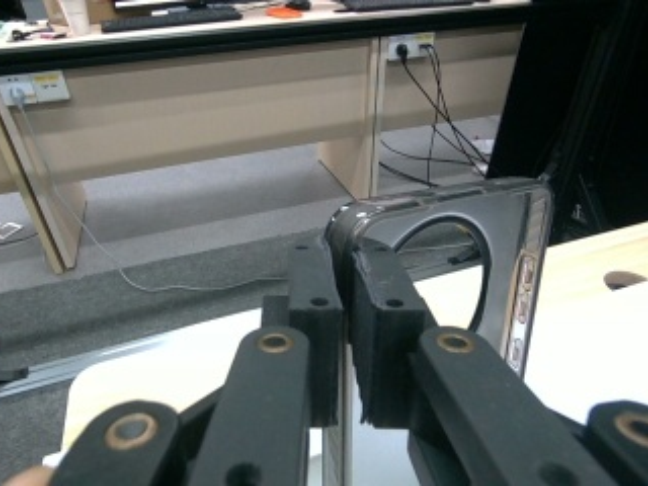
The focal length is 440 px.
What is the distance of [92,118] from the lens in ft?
4.330

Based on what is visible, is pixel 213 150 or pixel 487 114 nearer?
pixel 213 150

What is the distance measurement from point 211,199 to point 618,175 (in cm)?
152.0

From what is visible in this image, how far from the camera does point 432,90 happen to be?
1.624 m

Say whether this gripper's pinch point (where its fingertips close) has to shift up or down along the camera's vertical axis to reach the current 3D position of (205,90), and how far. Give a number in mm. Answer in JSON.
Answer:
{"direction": "up", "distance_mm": 502}

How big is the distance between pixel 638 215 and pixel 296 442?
155.9 centimetres

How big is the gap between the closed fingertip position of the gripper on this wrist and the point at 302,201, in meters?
1.831

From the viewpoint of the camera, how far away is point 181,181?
6.984 ft

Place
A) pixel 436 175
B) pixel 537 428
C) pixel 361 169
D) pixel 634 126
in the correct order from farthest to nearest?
pixel 436 175, pixel 361 169, pixel 634 126, pixel 537 428

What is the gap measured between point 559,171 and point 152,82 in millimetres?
1310

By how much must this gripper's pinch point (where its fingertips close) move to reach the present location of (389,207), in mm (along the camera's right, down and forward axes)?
(13, -16, 7)

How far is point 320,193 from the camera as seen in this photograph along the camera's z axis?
1.984 m

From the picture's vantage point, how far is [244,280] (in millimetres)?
1493

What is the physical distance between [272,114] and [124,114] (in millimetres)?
483

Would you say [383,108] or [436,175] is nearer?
[383,108]

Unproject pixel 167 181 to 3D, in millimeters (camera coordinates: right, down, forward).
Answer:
(-780, -307, 2131)

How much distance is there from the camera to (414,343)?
3.09 inches

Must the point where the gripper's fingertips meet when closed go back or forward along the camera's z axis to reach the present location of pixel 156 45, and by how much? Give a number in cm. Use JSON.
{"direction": "forward", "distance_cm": 76.5}

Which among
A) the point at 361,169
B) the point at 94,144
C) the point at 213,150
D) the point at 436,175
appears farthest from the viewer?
the point at 436,175

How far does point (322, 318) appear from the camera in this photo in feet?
0.259

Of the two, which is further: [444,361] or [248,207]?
[248,207]

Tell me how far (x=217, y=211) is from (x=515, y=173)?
117.7cm

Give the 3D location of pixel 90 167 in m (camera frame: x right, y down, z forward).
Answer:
(-0.777, -0.253, 1.406)

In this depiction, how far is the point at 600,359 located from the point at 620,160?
119.5cm

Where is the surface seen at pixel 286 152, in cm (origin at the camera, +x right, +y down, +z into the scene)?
(-20.4, -48.4, 234.5)

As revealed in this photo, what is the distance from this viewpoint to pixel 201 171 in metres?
2.219

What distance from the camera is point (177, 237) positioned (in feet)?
5.651
